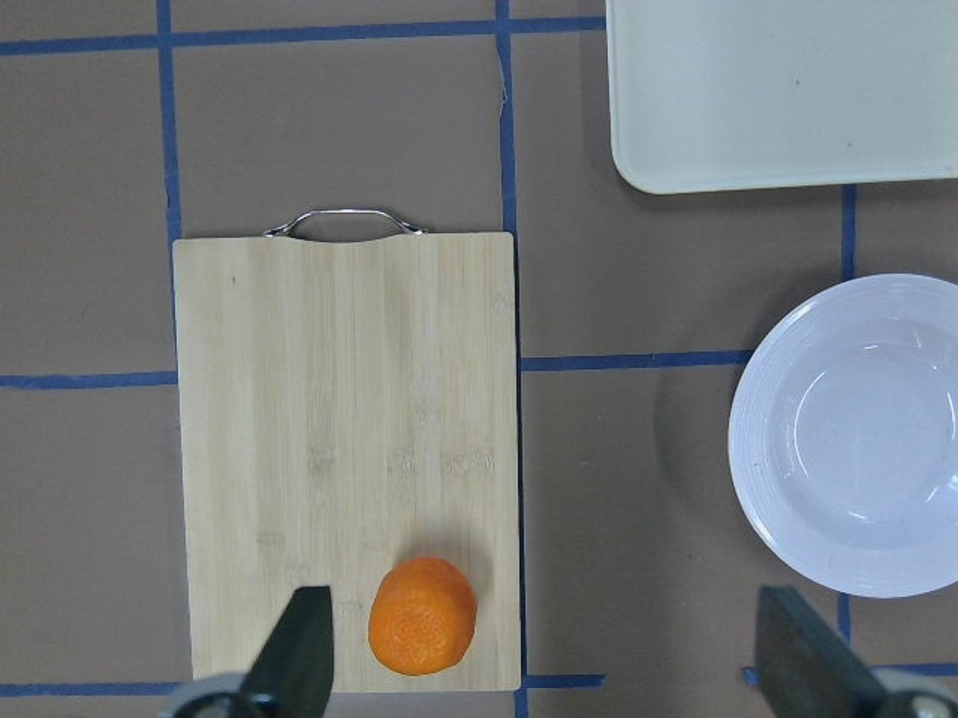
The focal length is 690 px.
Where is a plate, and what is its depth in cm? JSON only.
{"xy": [843, 427], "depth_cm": 50.3}
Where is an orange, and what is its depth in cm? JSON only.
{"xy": [424, 606], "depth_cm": 44.9}
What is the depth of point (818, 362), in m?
0.488
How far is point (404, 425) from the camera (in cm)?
50.7
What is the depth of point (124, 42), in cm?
49.8
